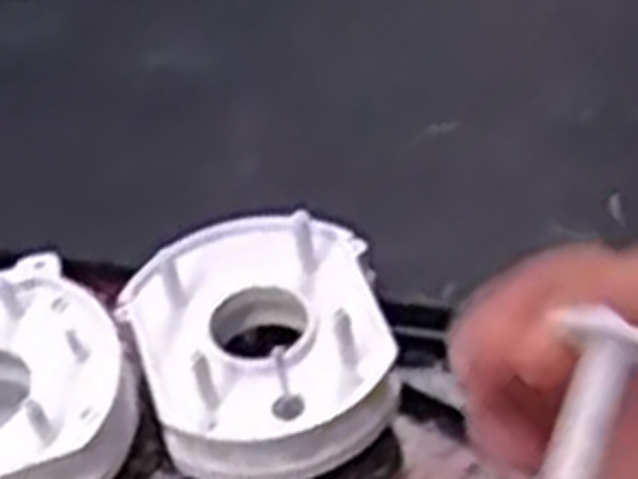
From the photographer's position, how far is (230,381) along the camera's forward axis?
391 millimetres

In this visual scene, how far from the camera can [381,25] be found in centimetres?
50.9

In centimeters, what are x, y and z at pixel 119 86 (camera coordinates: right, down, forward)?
(-6.1, -4.7, 50.4)

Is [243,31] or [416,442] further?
[243,31]

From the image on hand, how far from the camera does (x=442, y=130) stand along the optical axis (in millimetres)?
477

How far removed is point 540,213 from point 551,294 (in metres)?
0.146

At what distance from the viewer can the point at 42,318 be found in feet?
1.314

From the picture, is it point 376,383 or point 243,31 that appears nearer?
point 376,383

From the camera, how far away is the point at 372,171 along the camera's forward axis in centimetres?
45.5

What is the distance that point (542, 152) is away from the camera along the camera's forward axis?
0.466 m

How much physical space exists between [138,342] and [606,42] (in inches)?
7.38

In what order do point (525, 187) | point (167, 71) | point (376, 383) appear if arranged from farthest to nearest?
point (167, 71)
point (525, 187)
point (376, 383)

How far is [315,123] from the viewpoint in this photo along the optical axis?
0.474 meters

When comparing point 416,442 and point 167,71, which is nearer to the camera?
point 416,442

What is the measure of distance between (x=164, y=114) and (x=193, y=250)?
9.2 cm

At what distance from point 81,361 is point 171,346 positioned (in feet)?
0.077

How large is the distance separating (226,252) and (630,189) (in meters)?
0.116

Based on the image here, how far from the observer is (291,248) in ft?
1.340

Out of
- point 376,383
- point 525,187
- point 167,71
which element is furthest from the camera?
point 167,71

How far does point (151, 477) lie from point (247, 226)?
0.066m

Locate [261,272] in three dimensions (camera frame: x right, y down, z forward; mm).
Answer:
(-14, 8, 408)

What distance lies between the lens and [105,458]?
1.250 ft

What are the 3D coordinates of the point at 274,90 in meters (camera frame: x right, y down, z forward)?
(-0.013, -0.044, 0.489)
